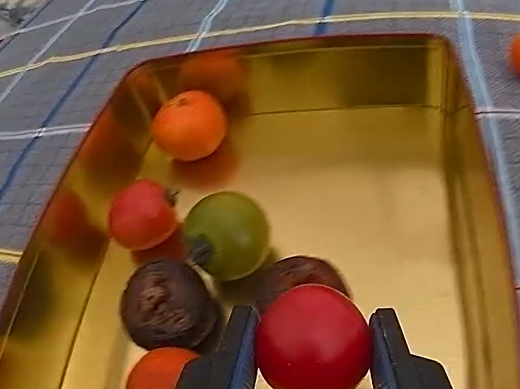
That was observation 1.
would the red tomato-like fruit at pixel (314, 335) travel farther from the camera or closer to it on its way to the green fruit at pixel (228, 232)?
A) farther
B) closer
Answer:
A)
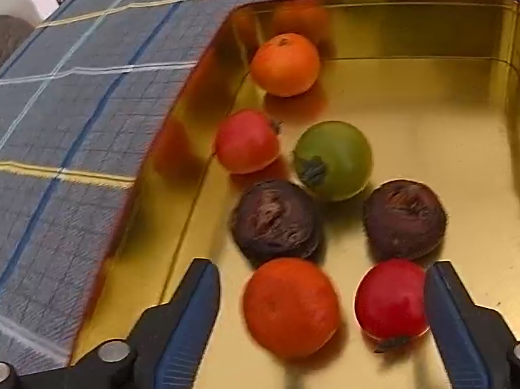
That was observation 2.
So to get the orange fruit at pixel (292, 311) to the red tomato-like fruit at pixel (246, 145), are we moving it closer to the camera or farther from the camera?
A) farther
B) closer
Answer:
A)
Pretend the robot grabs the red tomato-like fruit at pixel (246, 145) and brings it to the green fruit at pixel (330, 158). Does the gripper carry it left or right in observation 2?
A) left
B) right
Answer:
B)
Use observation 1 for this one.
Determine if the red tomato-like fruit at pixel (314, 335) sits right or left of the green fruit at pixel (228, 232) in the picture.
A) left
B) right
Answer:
B)
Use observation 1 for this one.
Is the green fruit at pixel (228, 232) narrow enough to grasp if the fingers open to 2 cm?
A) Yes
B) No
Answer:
B)
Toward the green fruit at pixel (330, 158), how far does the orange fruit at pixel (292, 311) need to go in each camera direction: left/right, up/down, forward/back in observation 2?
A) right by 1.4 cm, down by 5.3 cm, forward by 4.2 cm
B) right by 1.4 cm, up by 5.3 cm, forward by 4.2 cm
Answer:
B)
